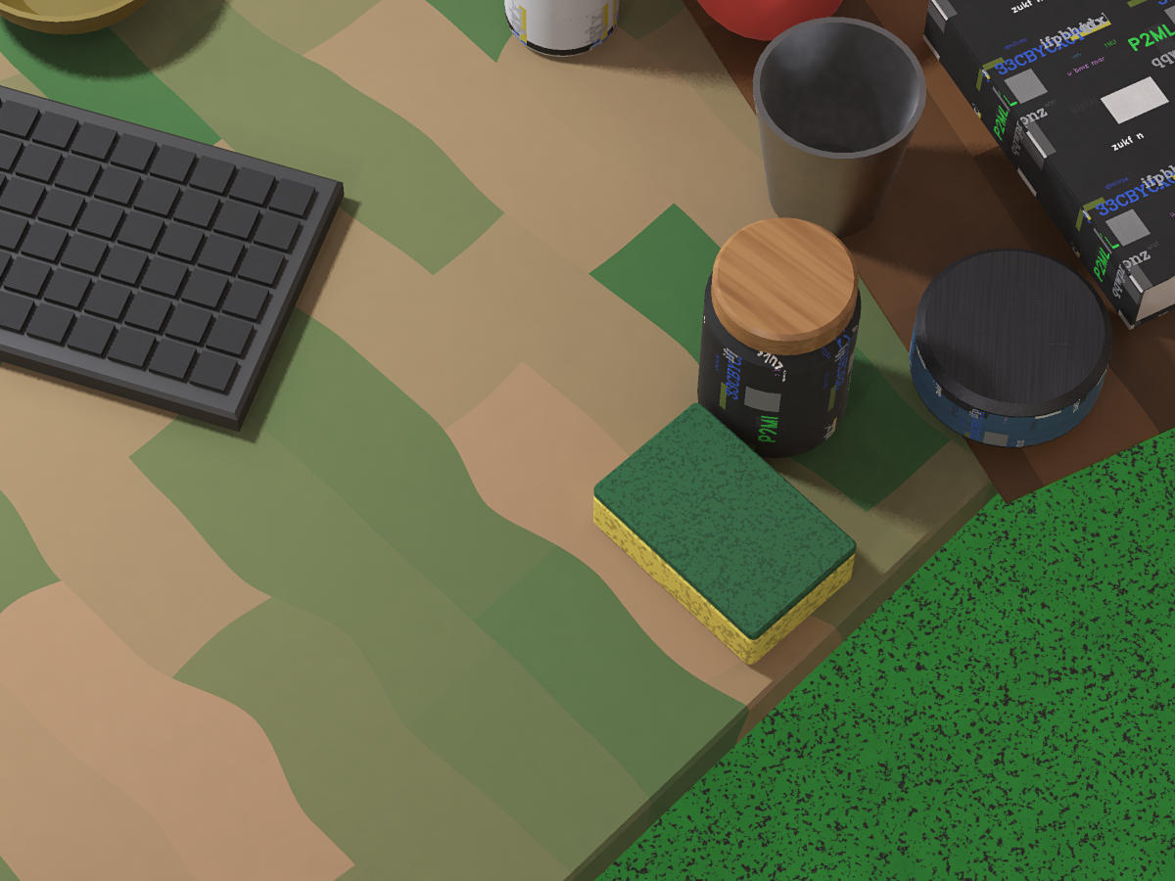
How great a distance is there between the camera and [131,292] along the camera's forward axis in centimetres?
142.6

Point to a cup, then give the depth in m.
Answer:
[835, 111], 1.463 m

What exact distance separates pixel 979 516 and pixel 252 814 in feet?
3.772

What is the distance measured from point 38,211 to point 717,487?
33.3 centimetres

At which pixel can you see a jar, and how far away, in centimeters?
(779,335), 131.9 centimeters

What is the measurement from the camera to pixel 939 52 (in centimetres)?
150.3

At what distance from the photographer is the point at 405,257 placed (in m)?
1.455

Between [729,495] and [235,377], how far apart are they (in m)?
0.222

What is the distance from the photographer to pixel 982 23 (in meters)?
1.479

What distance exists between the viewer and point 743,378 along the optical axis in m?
1.349

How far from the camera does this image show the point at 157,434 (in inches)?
55.47

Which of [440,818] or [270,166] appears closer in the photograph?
[440,818]

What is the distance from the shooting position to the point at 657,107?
1496 millimetres

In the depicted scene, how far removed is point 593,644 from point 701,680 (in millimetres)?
48

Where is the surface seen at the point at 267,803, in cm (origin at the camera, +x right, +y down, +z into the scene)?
(-13.0, 14.8, 132.4)

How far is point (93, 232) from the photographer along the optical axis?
1.439 metres

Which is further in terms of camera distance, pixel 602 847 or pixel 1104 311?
pixel 1104 311

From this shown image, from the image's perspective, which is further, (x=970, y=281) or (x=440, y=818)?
(x=970, y=281)

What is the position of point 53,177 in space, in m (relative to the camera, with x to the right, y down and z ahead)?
(-0.239, -0.118, 1.457)
